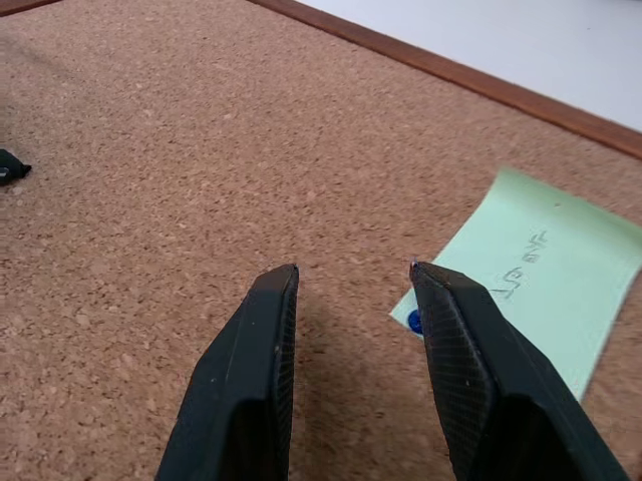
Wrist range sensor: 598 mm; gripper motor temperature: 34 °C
how far is the surface at 196,107 from the green note located at 532,282 in real life 6.0 inches
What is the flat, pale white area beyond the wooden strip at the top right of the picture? A plain white surface
How far from the camera would you say the surface at 196,107 is? 7.0 inches
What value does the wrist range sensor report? 598 mm
need distance the surface at 329,40 to the surface at 611,327 7.7 inches
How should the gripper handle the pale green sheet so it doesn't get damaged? Grip it lightly by an edge and take out the pin first so it doesn't tear or crease.
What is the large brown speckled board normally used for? It is used for pinning up notes and papers.
